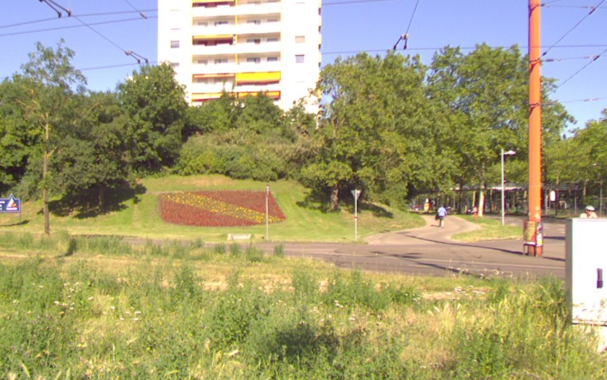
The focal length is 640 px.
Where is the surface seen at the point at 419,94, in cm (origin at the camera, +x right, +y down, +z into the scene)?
(1298, -1076, 7666)

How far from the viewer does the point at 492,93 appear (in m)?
73.5

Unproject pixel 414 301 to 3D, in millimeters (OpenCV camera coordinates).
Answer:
(1628, 1630, 9936)

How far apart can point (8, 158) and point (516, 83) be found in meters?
53.2

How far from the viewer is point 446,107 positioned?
75.6 metres

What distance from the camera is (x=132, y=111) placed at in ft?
167

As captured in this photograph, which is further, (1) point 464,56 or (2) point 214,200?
(1) point 464,56

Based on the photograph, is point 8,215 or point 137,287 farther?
point 8,215

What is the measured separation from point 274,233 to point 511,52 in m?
47.0

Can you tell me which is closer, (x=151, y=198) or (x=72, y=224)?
(x=72, y=224)

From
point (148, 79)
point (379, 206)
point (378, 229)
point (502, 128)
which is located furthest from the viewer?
point (502, 128)

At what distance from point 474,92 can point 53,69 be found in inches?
2348

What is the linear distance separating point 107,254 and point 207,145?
122 ft

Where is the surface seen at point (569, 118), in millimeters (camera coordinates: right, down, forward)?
(28715, -7675, 76286)

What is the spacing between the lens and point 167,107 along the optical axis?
51100 millimetres

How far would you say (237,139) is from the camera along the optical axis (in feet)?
185

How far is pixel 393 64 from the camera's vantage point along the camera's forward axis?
76.3 m

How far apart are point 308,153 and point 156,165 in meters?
12.9

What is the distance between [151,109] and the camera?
5042cm

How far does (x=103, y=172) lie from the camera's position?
42589 mm

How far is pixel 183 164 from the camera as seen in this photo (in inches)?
2081

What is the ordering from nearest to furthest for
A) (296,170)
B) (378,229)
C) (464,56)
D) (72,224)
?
1. (72,224)
2. (378,229)
3. (296,170)
4. (464,56)

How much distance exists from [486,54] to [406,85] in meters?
9.71
